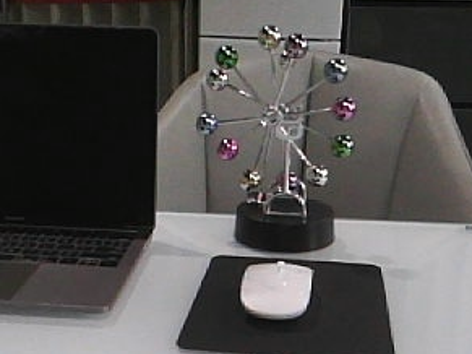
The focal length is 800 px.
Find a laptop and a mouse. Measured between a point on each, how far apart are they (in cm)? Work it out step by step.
Laptop: pixel (17, 127), depth ≈ 83.5 cm
Mouse: pixel (276, 288), depth ≈ 66.0 cm
Gap in the image plane ≈ 30.1 cm
Depth gap = 83.5 − 66.0 = 17.5 cm
Total distance = √(gap in the image plane² + depth gap²) = √(30.1² + 17.5²) = 34.8 cm
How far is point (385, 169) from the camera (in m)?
1.024
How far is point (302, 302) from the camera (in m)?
0.640
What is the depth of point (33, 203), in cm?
85.1
